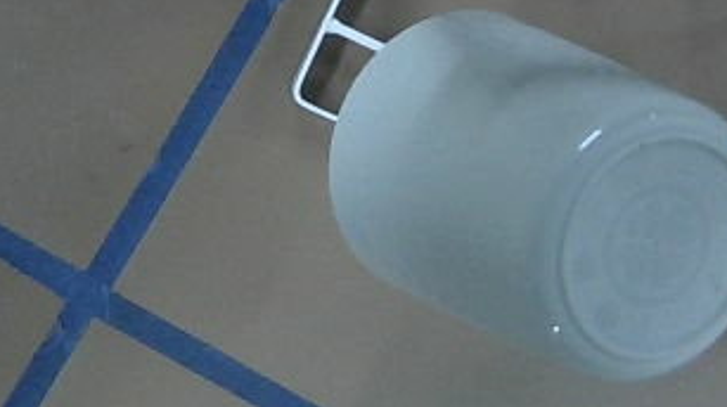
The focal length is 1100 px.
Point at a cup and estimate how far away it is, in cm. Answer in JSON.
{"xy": [550, 195], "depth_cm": 20.4}
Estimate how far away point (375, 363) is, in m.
0.365
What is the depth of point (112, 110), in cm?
35.2
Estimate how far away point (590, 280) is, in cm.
20.5
